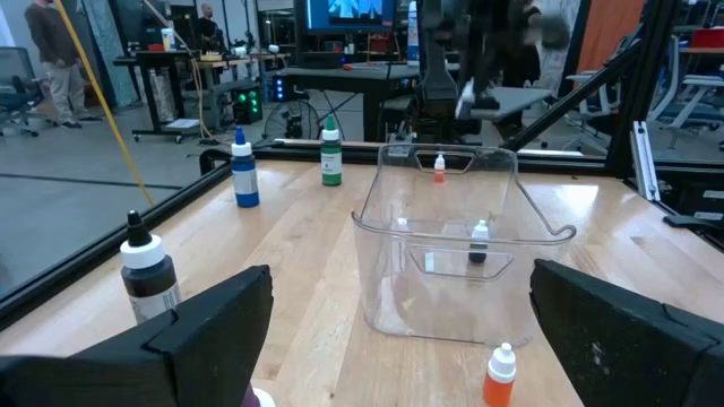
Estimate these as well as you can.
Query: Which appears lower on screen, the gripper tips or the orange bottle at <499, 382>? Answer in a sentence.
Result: The orange bottle at <499, 382> is lower in the camera image.
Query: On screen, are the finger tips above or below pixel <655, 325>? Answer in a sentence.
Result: In the 2D image, the finger tips are above pixel <655, 325>.
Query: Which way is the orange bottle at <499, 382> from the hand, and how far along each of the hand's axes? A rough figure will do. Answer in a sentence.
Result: The gripper-frame move from the fingertips to the orange bottle at <499, 382> is 8 cm to the right, 13 cm down and 9 cm forward.
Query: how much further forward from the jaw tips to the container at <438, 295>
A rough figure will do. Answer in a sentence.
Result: Looking down the gripper's axis, the fingertips are behind the container at <438, 295> by 14 cm.
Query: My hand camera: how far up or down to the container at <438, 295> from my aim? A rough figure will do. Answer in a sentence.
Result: The vertical component of the container at <438, 295>'s offset from the gripper axis, in the wrist image, is 10 cm down.
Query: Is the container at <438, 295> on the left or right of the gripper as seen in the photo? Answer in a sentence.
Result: In this image, the container at <438, 295> sits on the gripper's right.
